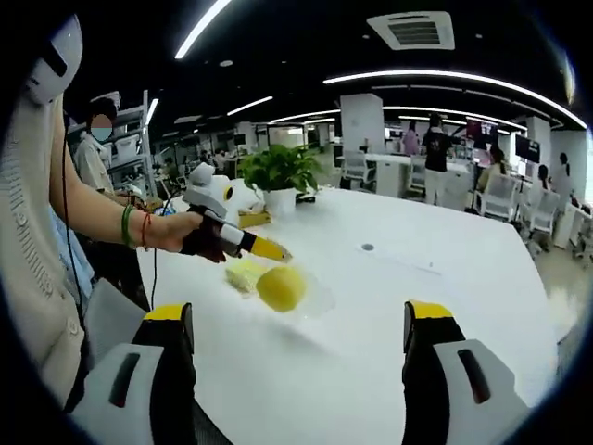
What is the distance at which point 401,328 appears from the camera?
30.0 cm

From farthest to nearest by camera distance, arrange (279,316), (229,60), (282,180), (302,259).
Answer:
1. (229,60)
2. (282,180)
3. (302,259)
4. (279,316)

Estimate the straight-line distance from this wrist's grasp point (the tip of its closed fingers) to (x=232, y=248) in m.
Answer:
0.189

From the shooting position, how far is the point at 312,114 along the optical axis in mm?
5164

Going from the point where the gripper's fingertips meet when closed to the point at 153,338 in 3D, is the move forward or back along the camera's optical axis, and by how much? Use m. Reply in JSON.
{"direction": "back", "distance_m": 0.070}

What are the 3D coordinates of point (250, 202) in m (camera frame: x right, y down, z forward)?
(-0.282, -0.100, 1.142)

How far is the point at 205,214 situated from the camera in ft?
0.884

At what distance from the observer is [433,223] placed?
0.695 meters

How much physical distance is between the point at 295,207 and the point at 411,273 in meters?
0.675

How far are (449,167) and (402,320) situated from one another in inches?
115.87

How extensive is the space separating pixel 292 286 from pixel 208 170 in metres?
0.227

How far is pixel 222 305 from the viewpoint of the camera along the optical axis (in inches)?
15.93

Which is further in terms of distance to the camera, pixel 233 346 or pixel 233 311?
pixel 233 311

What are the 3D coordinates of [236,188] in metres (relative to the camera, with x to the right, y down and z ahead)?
(-0.505, -0.253, 1.548)

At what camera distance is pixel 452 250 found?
49.9cm

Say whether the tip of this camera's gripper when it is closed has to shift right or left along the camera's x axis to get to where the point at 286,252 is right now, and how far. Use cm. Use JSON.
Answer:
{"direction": "left", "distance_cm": 2.9}

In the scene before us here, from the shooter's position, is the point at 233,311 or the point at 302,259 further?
the point at 302,259

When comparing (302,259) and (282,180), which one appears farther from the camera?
(282,180)

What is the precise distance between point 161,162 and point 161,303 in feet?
19.779

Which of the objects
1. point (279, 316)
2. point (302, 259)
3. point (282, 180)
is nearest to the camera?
point (279, 316)

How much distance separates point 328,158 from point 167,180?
14.540 ft

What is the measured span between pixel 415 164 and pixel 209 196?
311.8 centimetres

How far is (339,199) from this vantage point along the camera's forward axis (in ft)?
3.501

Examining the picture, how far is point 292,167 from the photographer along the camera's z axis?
0.795 m

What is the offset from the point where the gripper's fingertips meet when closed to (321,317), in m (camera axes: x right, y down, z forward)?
(0.036, 0.146, 0.236)

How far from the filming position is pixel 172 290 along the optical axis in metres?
0.443

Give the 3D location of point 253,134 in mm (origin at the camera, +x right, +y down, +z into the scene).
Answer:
(-1355, -2562, 5456)
